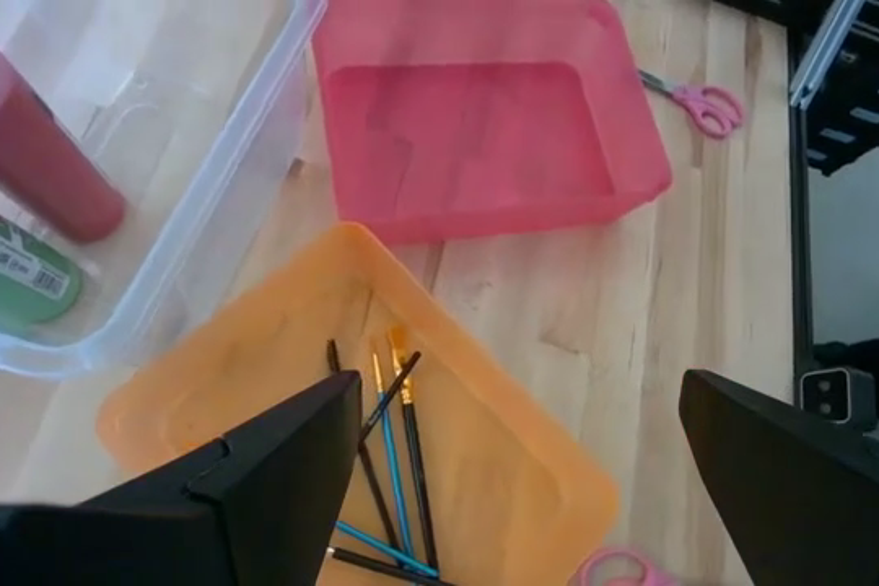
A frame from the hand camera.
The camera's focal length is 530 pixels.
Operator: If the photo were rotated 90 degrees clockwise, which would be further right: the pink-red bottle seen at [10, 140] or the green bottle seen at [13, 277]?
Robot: the pink-red bottle
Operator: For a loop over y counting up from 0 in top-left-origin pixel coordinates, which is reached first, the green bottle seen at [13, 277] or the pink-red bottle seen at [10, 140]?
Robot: the pink-red bottle
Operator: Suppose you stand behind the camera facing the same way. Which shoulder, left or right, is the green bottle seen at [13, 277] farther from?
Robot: right
